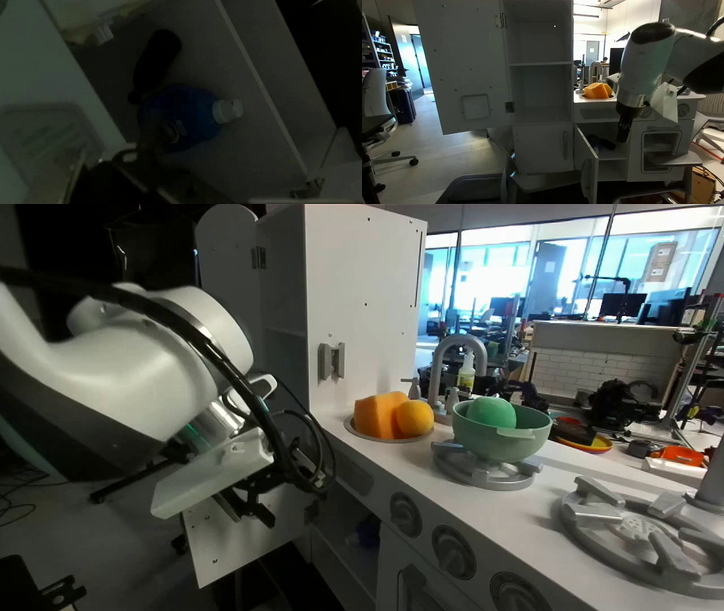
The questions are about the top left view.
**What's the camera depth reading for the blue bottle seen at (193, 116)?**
38.8cm

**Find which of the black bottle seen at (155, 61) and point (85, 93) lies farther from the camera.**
the black bottle seen at (155, 61)

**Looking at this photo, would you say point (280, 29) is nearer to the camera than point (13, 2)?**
nope

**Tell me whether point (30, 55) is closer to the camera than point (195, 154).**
yep

